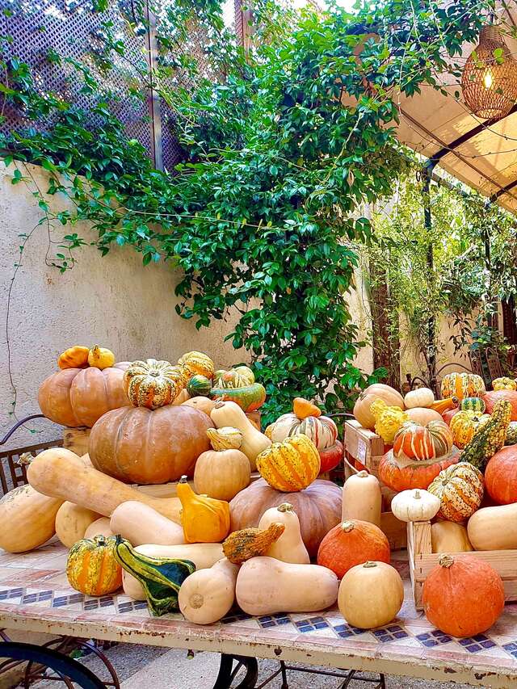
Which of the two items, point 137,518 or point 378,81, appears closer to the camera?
point 137,518

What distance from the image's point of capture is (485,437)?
1533 mm

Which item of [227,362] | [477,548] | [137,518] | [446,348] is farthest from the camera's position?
[446,348]

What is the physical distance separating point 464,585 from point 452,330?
9.29 metres

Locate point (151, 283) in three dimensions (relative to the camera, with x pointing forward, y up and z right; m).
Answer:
(4.39, 0.49, -0.85)

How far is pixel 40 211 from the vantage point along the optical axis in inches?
136

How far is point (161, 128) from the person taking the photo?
15.1 feet

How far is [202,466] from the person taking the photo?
6.01 ft

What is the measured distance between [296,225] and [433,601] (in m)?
3.32

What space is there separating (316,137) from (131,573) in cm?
358

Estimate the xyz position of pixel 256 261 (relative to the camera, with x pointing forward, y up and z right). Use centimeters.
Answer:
(434, 65, -2)

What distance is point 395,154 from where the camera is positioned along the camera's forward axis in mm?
4578

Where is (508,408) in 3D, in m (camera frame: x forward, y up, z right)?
(1.52, -0.18, 0.69)

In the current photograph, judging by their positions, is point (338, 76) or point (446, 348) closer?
point (338, 76)

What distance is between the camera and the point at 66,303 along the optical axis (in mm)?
3623

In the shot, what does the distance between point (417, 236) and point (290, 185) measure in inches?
134

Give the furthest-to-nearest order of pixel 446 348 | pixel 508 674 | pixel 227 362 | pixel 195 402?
1. pixel 446 348
2. pixel 227 362
3. pixel 195 402
4. pixel 508 674

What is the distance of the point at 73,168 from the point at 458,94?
2.76 m

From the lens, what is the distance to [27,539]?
1.85m

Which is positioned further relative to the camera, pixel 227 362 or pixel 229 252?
pixel 227 362

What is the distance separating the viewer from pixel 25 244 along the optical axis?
11.0 ft

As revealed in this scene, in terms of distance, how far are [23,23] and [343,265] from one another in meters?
2.63

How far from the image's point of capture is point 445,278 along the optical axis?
7441 millimetres
